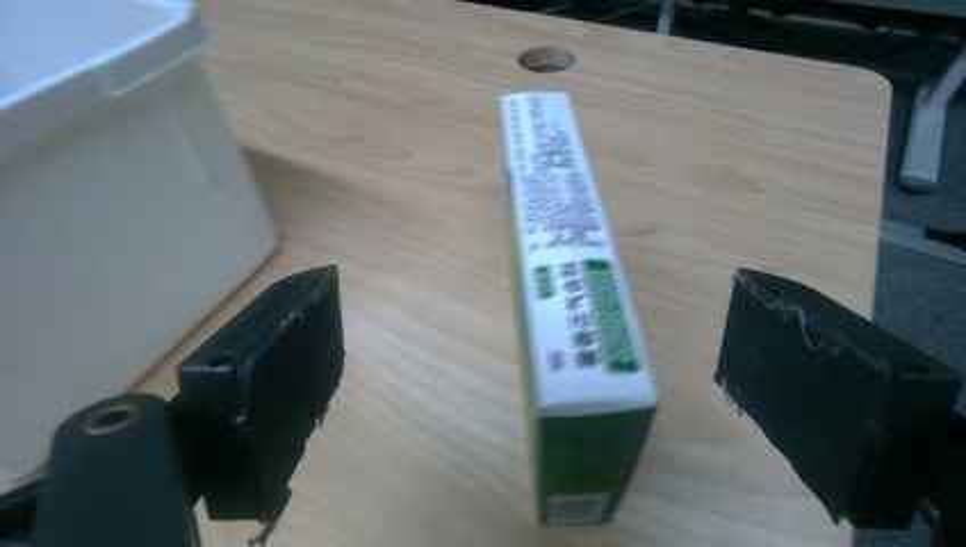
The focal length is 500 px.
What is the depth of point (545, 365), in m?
0.120
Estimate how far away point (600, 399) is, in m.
0.114
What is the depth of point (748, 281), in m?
0.088
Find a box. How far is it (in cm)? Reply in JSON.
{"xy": [591, 386], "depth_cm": 11.6}
